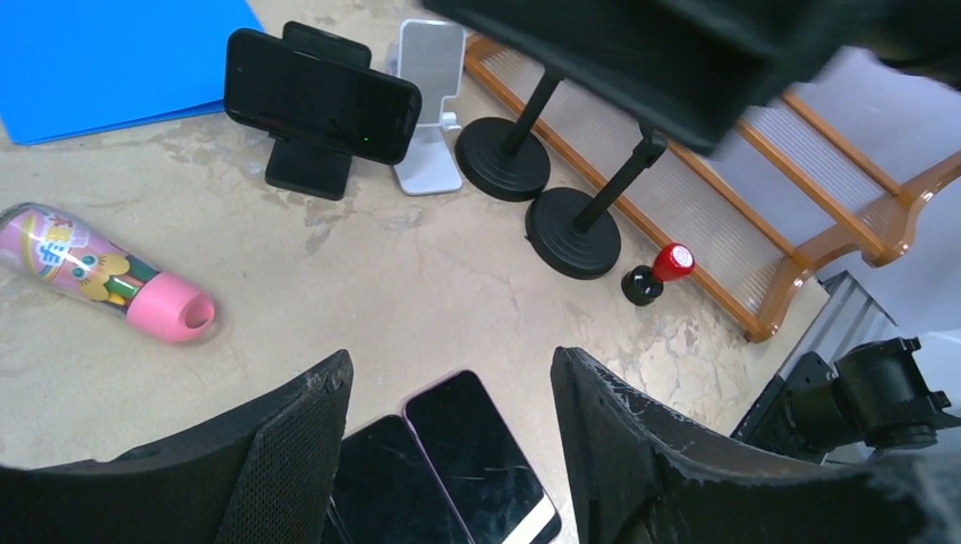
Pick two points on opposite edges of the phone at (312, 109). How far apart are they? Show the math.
Real span ≈ 7.1 cm
Edge pixels: (302, 140), (329, 59)
Span in the image = sqrt((329 - 302)^2 + (140 - 59)^2) = 85 px
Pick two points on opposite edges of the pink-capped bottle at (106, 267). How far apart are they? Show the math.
Real span ≈ 3.9 cm
Edge pixels: (90, 300), (117, 246)
Span in the image = sqrt((117 - 90)^2 + (300 - 246)^2) = 60 px
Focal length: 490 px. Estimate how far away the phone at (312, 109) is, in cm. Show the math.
Distance = focal length * real span / span in the image = 490 * 7.1 / 85 = 40.9 cm
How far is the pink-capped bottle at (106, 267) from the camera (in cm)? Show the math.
Distance = focal length * real span / span in the image = 490 * 3.9 / 60 = 31.9 cm
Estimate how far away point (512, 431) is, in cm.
40.5
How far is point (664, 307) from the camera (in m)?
0.538
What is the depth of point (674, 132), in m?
0.111
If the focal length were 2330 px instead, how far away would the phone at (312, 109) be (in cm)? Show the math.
Distance = focal length * real span / span in the image = 2330 * 7.1 / 85 = 194.6 cm
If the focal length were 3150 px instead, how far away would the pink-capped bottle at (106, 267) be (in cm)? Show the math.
Distance = focal length * real span / span in the image = 3150 * 3.9 / 60 = 204.8 cm
